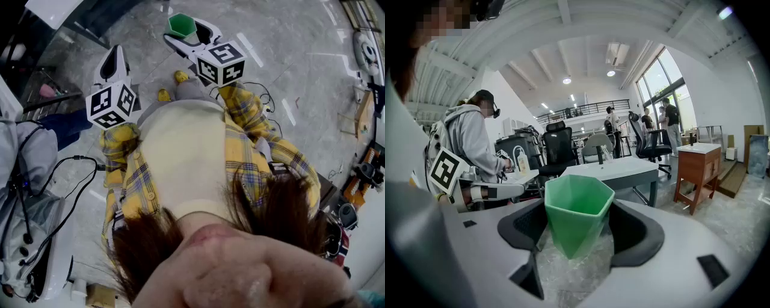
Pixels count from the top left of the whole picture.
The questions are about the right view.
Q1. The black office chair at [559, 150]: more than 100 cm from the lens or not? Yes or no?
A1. yes

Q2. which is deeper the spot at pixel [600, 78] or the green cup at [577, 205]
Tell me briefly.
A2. The spot at pixel [600, 78].

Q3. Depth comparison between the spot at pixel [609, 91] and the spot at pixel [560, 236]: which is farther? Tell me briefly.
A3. It would be the spot at pixel [609, 91].

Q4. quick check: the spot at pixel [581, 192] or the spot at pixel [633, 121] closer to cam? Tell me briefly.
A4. Should be the spot at pixel [581, 192].

